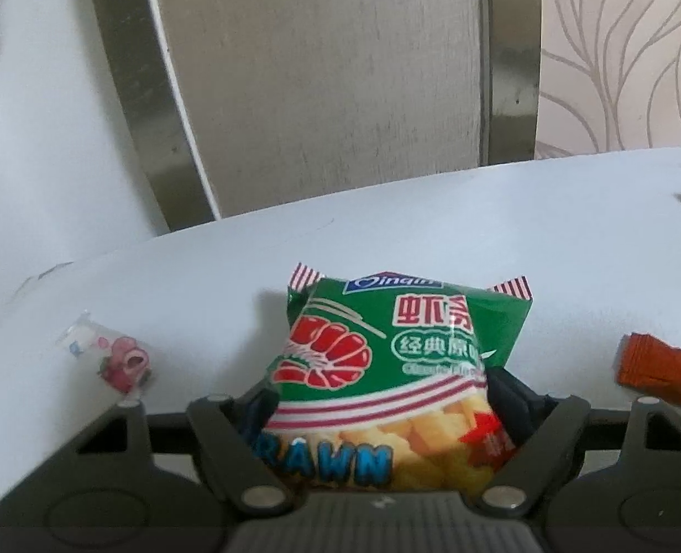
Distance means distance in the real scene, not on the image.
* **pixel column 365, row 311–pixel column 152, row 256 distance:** 23.6 centimeters.
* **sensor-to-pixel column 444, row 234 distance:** 25.3 centimeters.
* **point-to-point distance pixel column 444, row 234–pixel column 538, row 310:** 8.2 centimeters.
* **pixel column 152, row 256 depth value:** 29.3 centimeters.
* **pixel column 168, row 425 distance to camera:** 8.8 centimeters.
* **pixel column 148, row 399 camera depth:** 19.2 centimeters.
